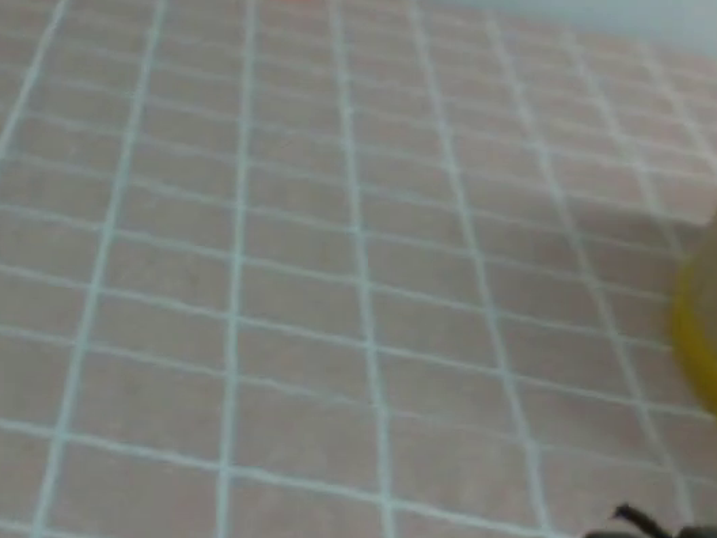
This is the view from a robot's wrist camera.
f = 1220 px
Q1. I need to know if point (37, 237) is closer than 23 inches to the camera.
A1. yes

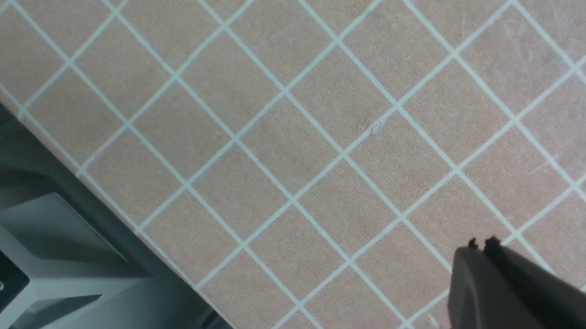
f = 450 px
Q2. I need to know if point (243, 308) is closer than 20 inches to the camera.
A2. yes

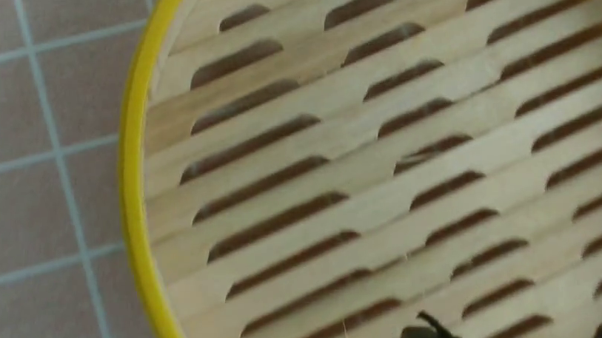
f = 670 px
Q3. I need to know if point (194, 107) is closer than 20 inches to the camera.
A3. yes

